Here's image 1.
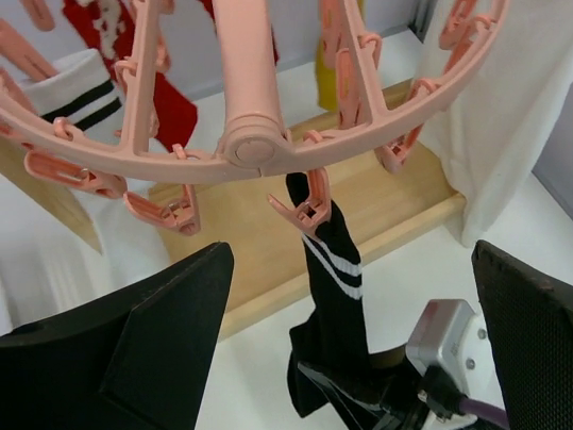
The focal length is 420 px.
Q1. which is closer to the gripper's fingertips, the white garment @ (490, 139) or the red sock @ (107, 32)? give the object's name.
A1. The red sock.

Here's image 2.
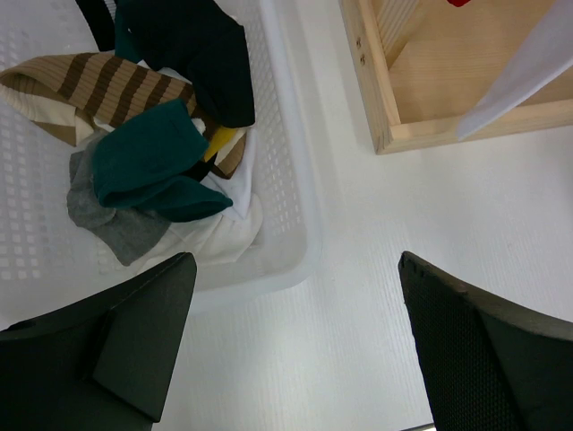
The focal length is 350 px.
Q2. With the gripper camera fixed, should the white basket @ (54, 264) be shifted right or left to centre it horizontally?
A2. Right.

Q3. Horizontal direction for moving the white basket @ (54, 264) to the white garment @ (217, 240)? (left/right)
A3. Right.

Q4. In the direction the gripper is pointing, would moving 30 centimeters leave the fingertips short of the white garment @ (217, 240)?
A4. No.

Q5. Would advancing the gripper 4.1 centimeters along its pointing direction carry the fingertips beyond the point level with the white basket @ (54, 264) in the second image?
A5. No.

